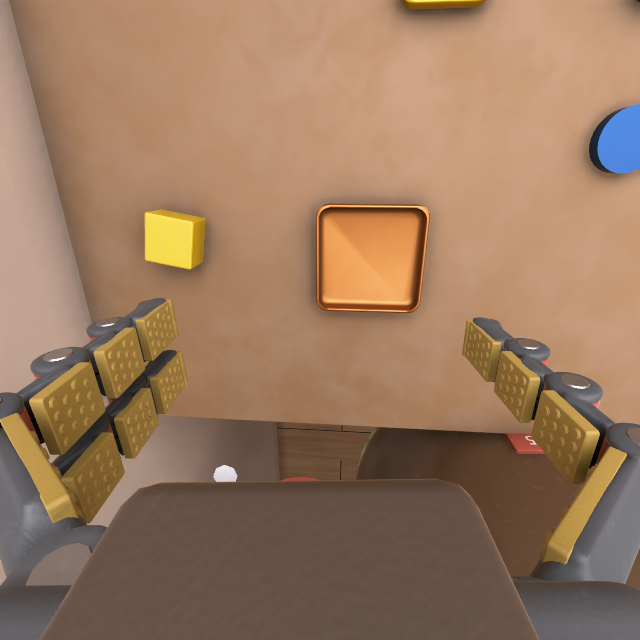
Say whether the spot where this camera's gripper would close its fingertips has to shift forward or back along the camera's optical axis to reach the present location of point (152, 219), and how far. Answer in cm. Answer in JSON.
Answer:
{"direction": "forward", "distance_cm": 11.6}

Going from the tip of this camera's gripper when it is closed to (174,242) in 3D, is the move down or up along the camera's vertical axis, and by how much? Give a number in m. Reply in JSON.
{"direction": "up", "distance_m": 0.072}

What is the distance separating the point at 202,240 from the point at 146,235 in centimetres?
4.4

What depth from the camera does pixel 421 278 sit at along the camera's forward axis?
0.30 meters

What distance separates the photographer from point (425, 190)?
0.940 ft

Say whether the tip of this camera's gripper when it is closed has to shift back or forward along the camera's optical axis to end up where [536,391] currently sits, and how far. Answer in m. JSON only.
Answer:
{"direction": "back", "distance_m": 0.052}

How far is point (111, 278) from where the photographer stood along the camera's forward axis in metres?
0.34

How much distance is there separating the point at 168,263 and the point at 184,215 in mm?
43

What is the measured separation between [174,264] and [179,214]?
0.140 feet

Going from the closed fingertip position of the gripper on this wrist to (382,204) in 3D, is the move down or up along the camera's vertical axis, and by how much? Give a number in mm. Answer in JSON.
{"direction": "up", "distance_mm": 99}

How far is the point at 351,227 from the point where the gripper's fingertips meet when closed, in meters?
0.16

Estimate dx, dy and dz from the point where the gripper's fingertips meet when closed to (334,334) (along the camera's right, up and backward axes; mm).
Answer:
(13, -5, -171)

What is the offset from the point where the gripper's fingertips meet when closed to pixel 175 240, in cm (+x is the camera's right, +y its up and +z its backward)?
(-11.7, 7.3, -12.0)

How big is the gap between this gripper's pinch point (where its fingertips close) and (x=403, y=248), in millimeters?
165

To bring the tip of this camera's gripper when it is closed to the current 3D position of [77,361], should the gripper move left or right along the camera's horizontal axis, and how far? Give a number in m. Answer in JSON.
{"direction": "left", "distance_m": 0.074}

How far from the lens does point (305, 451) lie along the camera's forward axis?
1.42 meters

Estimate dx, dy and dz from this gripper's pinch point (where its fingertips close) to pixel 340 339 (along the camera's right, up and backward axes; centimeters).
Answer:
(1.9, -1.0, -17.3)

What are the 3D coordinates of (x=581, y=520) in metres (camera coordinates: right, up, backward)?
(0.050, -0.039, -0.069)

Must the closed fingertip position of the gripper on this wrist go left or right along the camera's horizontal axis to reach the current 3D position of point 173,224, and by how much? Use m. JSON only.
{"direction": "left", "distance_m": 0.117}

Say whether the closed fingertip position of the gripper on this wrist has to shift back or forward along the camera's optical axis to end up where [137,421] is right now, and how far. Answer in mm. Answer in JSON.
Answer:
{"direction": "back", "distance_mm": 38}
